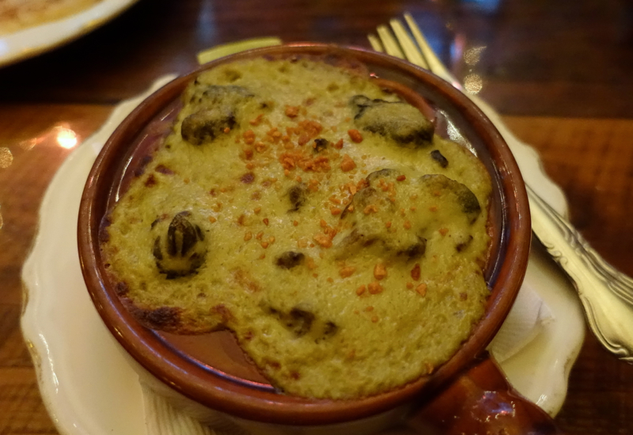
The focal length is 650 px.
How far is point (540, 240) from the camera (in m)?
0.216
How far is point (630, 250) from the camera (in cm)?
23.5
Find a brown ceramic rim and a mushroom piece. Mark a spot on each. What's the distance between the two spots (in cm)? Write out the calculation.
Brown ceramic rim: pixel (258, 397), depth ≈ 15.5 cm
Mushroom piece: pixel (375, 222), depth ≈ 17.2 cm
Difference across the image ≈ 5.1 cm
Depth difference = 17.2 − 15.5 = 1.7 cm
Straight-line distance = √(difference across the image² + depth difference²) = √(5.1² + 1.7²) = 5.4 cm
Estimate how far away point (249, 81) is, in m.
0.217
